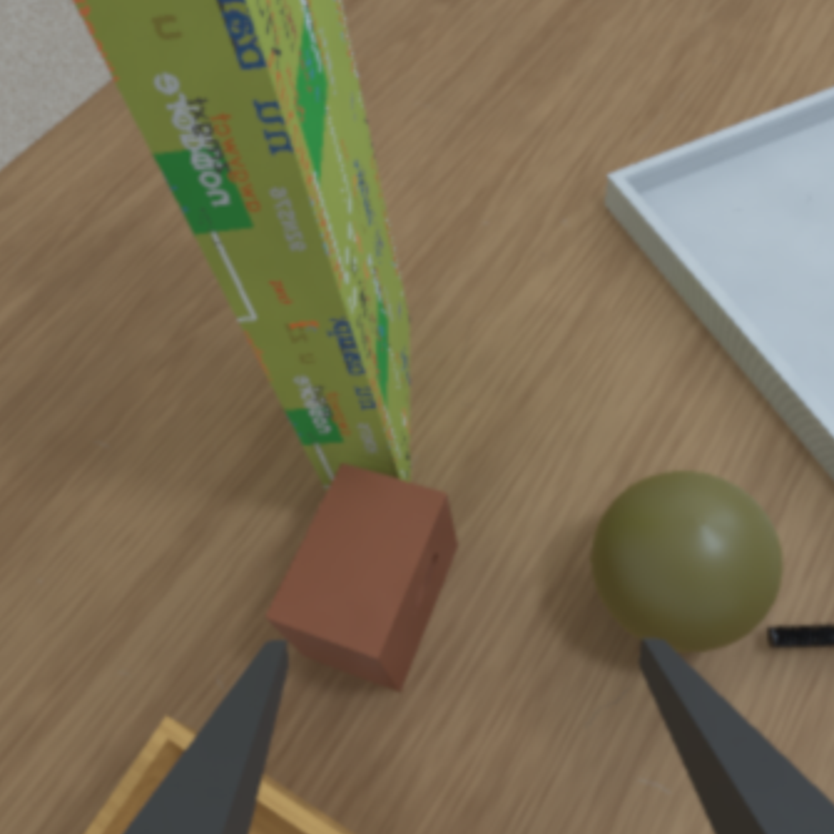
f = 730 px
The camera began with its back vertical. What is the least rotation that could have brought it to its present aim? Around 55°.
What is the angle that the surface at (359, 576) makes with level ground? Around 0°.
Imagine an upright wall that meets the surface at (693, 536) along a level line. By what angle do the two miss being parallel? Around 80°.
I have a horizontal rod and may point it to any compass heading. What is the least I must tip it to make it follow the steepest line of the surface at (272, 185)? Around 90°.
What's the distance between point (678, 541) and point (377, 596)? Around 9.4 cm.
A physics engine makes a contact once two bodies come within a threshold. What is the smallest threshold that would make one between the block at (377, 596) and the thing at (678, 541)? Around 5.1 cm.
